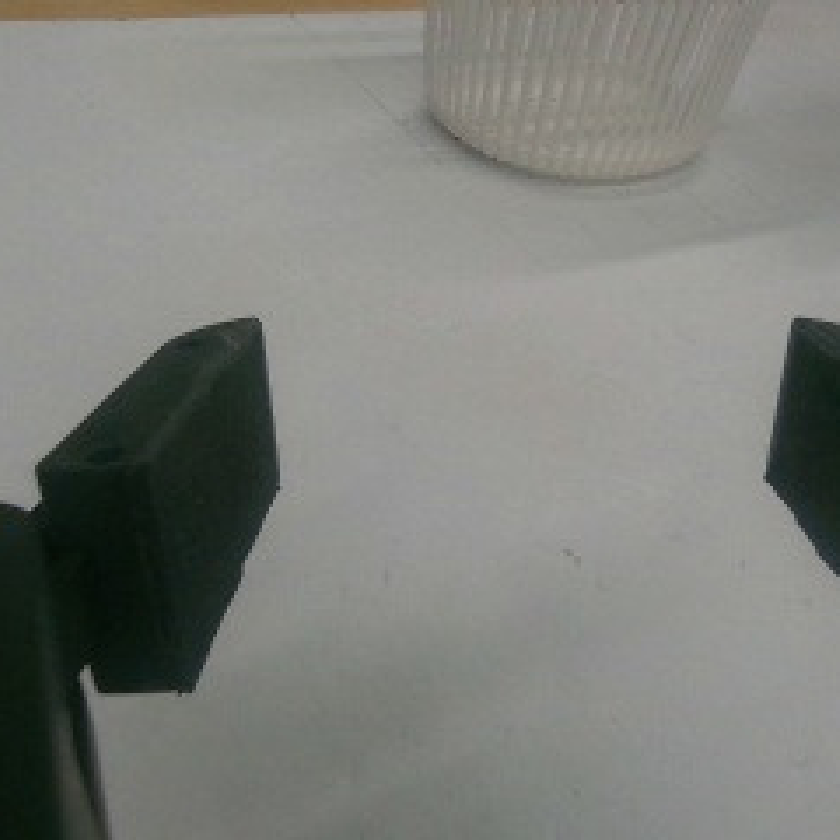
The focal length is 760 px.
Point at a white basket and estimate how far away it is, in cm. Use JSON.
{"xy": [582, 85], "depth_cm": 26.7}
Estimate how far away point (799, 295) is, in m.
0.268
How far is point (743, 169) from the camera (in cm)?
33.2
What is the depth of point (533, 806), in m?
0.134
